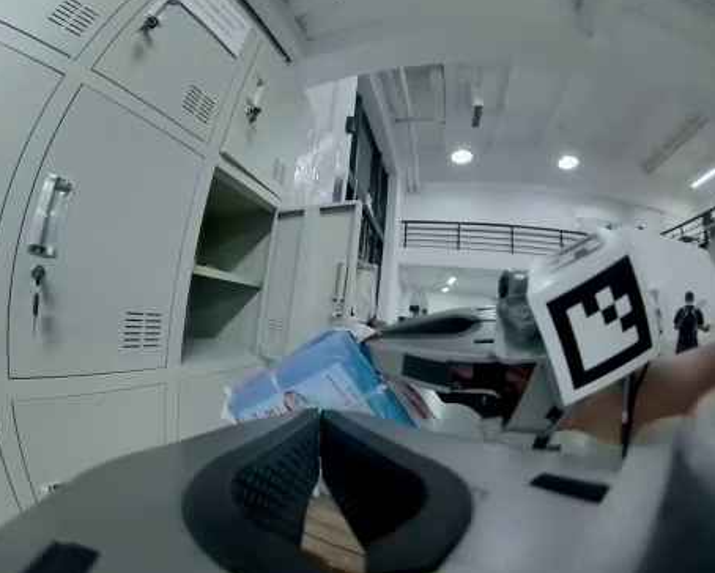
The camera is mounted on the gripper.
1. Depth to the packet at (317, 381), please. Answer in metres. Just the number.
0.188
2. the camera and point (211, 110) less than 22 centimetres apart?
No.
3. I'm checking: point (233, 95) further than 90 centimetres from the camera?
No.
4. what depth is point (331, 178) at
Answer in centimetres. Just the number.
116.2
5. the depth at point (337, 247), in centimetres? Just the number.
57.2
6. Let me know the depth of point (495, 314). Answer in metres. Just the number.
0.172
